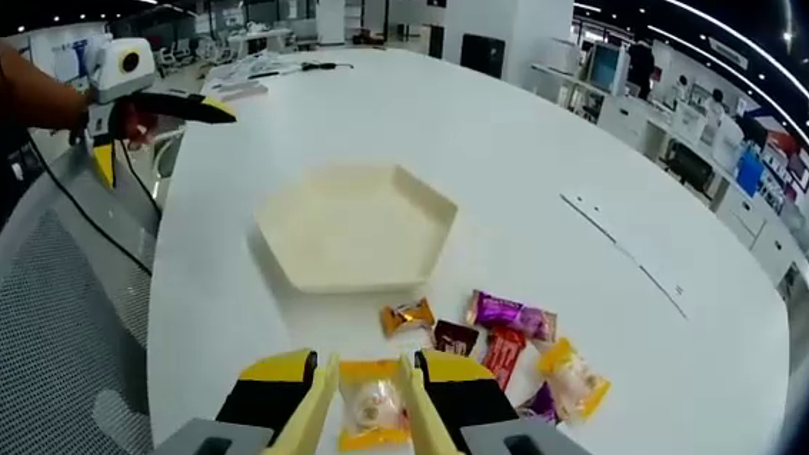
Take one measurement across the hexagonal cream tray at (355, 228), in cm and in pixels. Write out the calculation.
Physical span: about 20.1 cm
Opposite edges: (260, 228), (449, 228)
Span in pixels = 449 - 260 = 189 px
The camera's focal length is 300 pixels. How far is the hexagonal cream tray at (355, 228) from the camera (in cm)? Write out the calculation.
Depth = focal length * physical span / span in pixels = 300 * 20.1 / 189 = 31.9 cm
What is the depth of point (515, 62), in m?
2.329
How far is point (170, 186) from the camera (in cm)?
41.2
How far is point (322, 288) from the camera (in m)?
0.249
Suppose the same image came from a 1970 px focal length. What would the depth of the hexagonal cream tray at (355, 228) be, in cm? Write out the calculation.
Depth = focal length * physical span / span in pixels = 1970 * 20.1 / 189 = 209.5 cm
